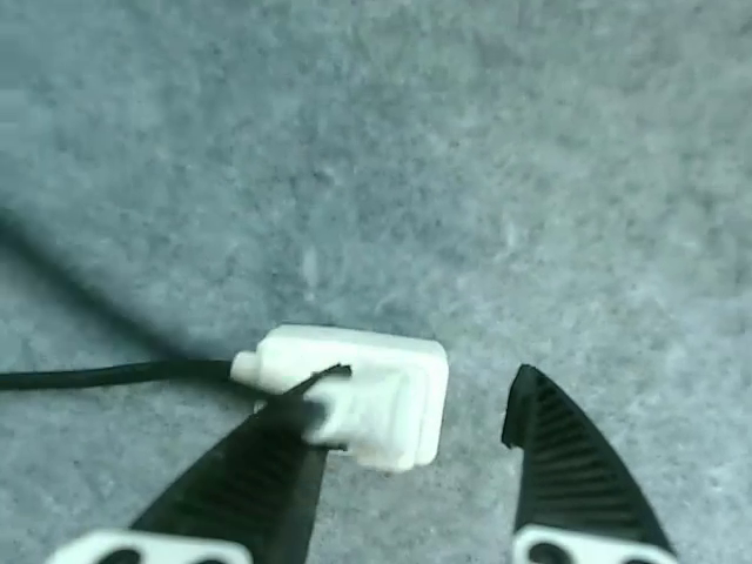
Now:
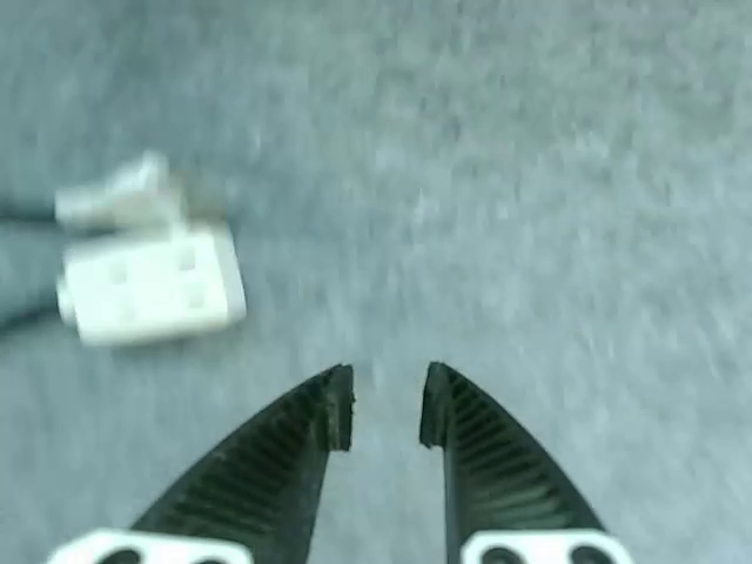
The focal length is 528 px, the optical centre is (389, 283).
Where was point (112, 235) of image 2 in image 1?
[293, 315]
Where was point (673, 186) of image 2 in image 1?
out of view
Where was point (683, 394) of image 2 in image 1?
out of view
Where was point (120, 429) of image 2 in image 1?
hidden
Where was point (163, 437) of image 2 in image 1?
hidden
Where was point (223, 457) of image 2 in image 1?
on the gripper
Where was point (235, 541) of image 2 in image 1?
on the gripper
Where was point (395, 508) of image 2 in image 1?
out of view
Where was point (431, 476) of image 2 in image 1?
out of view
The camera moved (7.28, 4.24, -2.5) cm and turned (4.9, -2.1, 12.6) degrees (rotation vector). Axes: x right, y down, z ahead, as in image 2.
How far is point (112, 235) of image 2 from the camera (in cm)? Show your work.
In image 1: (293, 315)
Lens distortion: small
With the camera's turn undone = (293, 315) rotated by (-4.9, 2.1, -12.6) degrees = (326, 378)
Parallax in x = 326 − 112 = 214 px
Pixels from centre = 326 − 389 = -63 px
Depth = (focal length × move right − pixels from centre × move ahead) / parallax = (528 × 7.28 − (-63) × (-2.5)) / 214 = (3843.84 − 157.5) / 214 = 3686.34 / 214 = 17.2 cm
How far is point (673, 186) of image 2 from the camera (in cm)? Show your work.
In image 1: out of view, so can't triangulate
Depth by eye ≈ 16.6 cm
